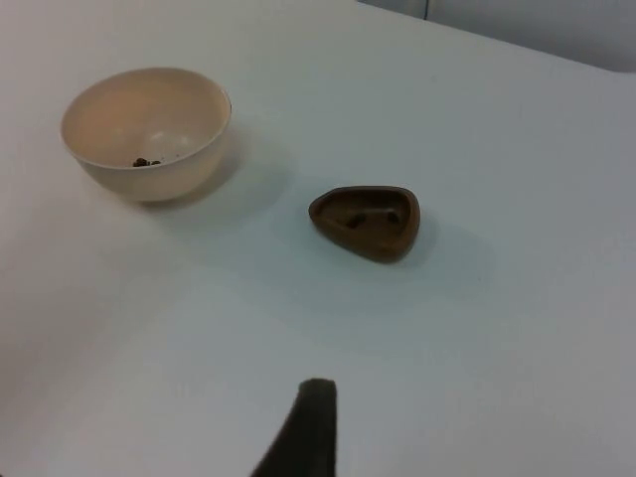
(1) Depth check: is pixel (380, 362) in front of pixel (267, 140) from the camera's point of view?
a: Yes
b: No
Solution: a: Yes
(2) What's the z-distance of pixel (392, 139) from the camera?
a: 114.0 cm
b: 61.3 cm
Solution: b: 61.3 cm
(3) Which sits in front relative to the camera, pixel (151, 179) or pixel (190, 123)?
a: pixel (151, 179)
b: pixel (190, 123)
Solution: a: pixel (151, 179)
